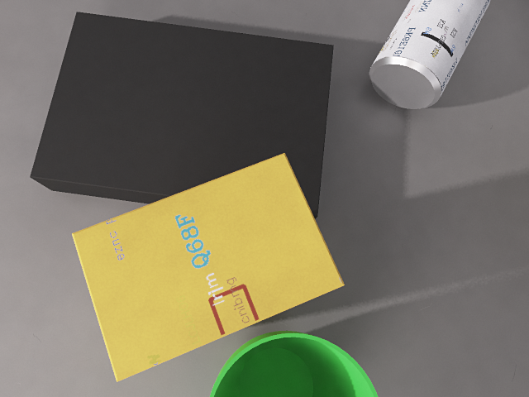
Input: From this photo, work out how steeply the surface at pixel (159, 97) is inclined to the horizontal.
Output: 0°.
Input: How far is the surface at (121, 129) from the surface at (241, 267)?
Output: 22.3 cm.
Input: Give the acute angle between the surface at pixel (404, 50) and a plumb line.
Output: 62°.
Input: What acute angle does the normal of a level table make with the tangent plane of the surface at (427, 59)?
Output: 82°.
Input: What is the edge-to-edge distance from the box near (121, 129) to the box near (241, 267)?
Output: 1.1 cm.
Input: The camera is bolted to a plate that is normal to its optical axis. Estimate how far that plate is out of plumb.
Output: 75°.
